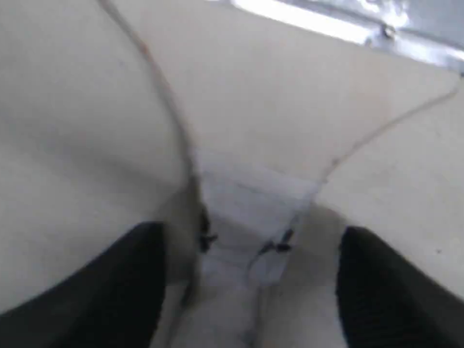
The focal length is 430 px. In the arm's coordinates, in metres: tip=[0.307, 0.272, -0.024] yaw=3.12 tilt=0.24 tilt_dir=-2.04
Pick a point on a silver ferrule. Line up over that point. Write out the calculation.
Silver ferrule: pixel (367, 25)
Spot straight below the gripper: (248, 256)
Gap right in the picture ≈ 0.031 m
Gap up in the picture ≈ 0.065 m
Picture right, in the arm's axes = (cos(yaw), sin(yaw)) = (cos(3.12), sin(3.12)) = (-1.000, 0.022)
Picture up, in the arm's axes = (-sin(yaw), cos(yaw)) = (-0.022, -1.000)
Move = gap right · picture right + gap up · picture up = 0.031 · (-1.000, 0.022) + 0.065 · (-0.022, -1.000) = (-0.032, -0.064) m
Goal = tip + move = (0.307, 0.272) + (-0.032, -0.064) = (0.275, 0.208) m
Length of the move = √((-0.032)² + (-0.064)²) = 0.072 m
Lined up before moving (within 0.02 m)? 0.072 ≥ 0.02, so no
